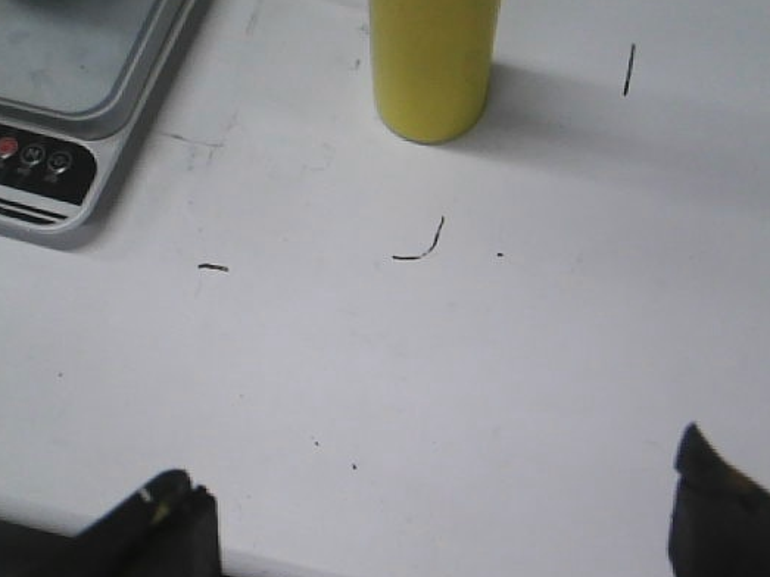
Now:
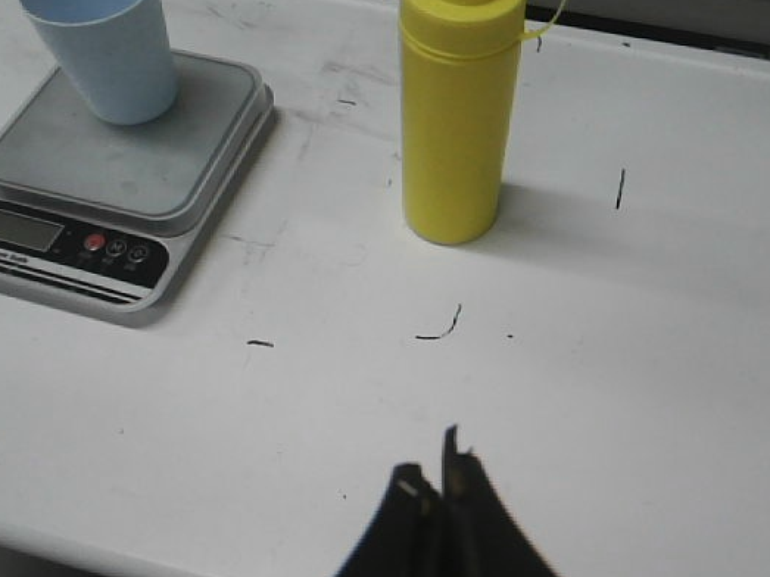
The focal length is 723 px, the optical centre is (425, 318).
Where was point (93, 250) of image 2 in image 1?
[5, 158]
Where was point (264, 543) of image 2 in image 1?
[228, 500]
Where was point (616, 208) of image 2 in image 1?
[623, 94]
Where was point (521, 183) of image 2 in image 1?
[514, 63]
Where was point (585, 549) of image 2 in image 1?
[581, 496]
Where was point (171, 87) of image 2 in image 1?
out of view
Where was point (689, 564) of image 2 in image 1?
hidden
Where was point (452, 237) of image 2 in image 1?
[433, 134]
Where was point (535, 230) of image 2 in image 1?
[529, 123]
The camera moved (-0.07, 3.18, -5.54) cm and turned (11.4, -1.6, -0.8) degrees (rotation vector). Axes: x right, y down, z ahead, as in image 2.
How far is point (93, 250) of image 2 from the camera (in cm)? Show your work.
In image 1: (5, 158)
Lens distortion: small
Corrected for the turn = (5, 158) rotated by (-11.4, 1.6, 0.8) degrees = (42, 300)
Disparity in x = 42 - 93 = -51 px
Pixels from centre = 42 - 425 = -383 px
Depth = (focal length * move right - pixels from centre * move ahead) / disparity = (723 * (-0.07) - (-383) * (-5.54)) / (-51) = (-50.61 - 2121.82) / (-51) = -2172.43 / (-51) = 42.6 cm
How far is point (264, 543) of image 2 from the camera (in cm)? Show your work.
In image 1: (228, 500)
Lens distortion: small
Corrected for the turn = (228, 500) rotated by (-11.4, 1.6, 0.8) degrees = (232, 658)
Disparity in y = 658 - 543 = 115 px
Pixels from centre = 658 - 318 = 340 px
Depth = (focal length * move down - pixels from centre * move ahead) / disparity = (723 * 3.18 - 340 * (-5.54)) / 115 = (2299.14 - (-1883.6)) / 115 = 4182.74 / 115 = 36.4 cm
